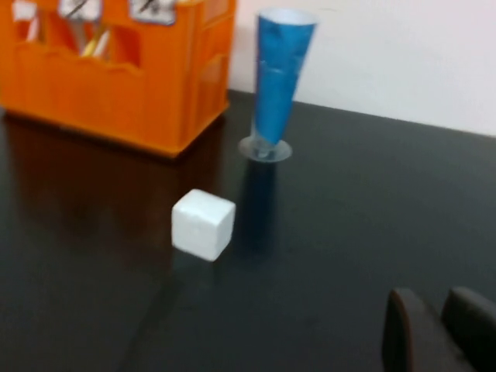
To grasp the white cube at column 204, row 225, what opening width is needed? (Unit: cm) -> Somewhere near 4.7cm.
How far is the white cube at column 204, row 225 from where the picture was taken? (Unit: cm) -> 30.6cm from the camera.
